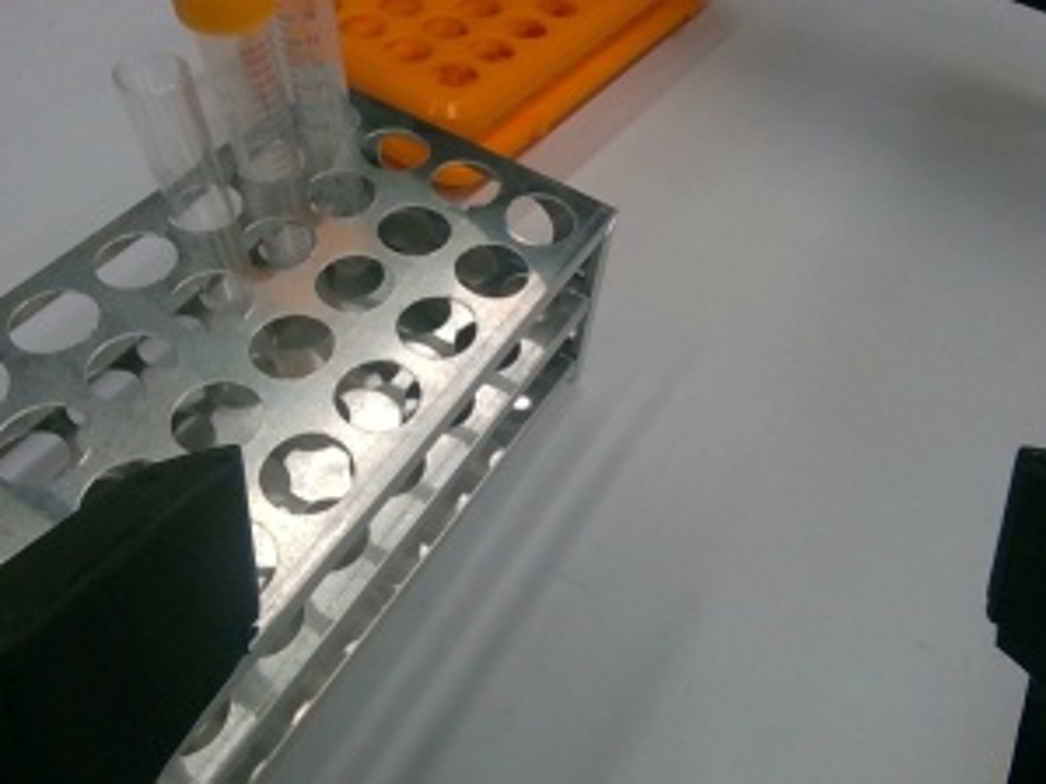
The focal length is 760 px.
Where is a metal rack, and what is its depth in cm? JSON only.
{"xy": [369, 358], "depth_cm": 17.1}
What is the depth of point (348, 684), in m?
0.203
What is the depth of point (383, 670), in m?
0.207
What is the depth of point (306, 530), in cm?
14.8
